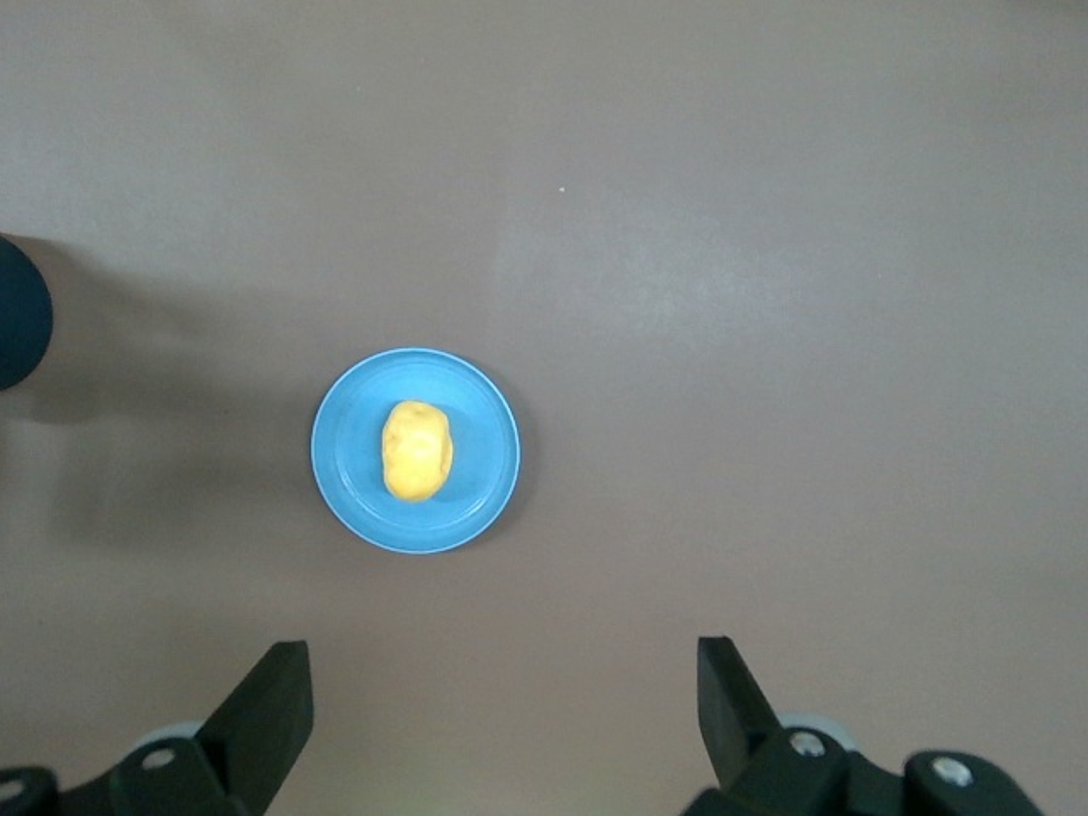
**Question:** How much jaw opening does the potato require?
A: 0.064 m
B: 0.113 m
**Answer:** A

**Question:** real length of the potato?
A: 0.184 m
B: 0.092 m
C: 0.370 m
D: 0.046 m
**Answer:** B

**Question:** Depth to the blue plate, please.
A: 0.642 m
B: 0.375 m
**Answer:** A

**Question:** Give me the depth of the potato.
A: 0.293 m
B: 1.188 m
C: 0.146 m
D: 0.590 m
**Answer:** D

**Question:** Tell me the distance between the potato at x=417, y=451 and the blue plate at x=483, y=483.
A: 0.126 m
B: 0.193 m
C: 0.082 m
**Answer:** C

